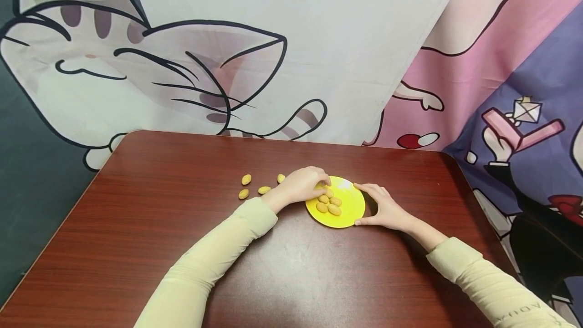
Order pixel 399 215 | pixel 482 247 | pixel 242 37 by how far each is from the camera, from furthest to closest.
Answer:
pixel 482 247, pixel 399 215, pixel 242 37

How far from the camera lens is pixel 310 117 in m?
0.578

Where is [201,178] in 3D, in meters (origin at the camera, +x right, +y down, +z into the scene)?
(-0.237, 0.041, 0.553)

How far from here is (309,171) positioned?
46.7cm

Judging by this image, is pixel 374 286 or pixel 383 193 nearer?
pixel 374 286

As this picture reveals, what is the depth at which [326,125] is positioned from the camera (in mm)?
598

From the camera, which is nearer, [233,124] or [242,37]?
[242,37]

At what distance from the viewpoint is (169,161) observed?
58.4cm

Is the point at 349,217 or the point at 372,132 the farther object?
the point at 372,132

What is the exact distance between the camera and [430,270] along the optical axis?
46.3cm

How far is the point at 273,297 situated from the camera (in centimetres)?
40.7

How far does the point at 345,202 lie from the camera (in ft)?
1.714

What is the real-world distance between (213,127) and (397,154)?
0.574 metres

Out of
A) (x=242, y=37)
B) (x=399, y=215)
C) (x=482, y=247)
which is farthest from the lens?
(x=482, y=247)

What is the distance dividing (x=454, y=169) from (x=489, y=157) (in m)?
0.147

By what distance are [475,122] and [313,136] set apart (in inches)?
16.25

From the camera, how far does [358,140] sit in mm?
650

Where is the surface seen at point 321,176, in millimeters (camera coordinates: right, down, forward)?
(64, 29, 475)

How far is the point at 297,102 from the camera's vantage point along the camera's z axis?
0.531m

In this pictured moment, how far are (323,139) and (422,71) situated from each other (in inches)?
11.97

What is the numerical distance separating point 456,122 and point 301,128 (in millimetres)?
409

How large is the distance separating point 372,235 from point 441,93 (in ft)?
1.322

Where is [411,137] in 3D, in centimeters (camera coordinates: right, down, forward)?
(35.8, -8.9, 63.8)
